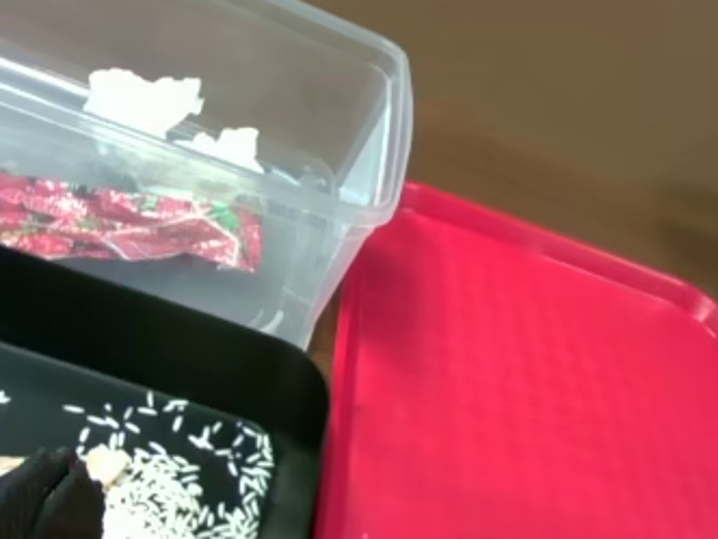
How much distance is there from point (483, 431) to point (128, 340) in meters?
0.167

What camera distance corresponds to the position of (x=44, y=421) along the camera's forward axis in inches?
10.53

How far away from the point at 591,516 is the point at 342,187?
0.717 feet

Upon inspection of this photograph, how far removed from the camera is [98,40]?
15.76 inches

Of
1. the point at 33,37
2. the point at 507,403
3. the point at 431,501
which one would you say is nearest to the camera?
the point at 431,501

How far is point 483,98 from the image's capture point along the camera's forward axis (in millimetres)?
596

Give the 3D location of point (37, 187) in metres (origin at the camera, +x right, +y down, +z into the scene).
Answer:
(-0.112, -0.029, 0.257)

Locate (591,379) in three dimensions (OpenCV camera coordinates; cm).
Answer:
(13.6, 6.4, 40.0)

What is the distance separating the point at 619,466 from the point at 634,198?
0.350 m

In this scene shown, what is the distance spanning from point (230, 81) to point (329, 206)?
18.8 cm

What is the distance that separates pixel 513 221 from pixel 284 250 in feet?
0.833

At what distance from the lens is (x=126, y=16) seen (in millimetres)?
390

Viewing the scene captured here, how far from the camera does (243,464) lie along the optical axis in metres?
0.282

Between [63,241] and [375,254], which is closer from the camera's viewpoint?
[63,241]

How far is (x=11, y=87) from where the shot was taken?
0.762 feet

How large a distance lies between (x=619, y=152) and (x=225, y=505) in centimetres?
49.5

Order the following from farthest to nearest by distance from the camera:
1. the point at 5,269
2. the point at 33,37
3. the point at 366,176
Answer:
the point at 33,37 > the point at 366,176 > the point at 5,269

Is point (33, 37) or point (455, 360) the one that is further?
point (33, 37)

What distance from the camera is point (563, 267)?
0.484 metres

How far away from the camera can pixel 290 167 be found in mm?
435

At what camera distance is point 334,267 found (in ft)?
0.880

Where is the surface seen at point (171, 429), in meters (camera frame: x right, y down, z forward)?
(-0.071, 0.061, 0.282)
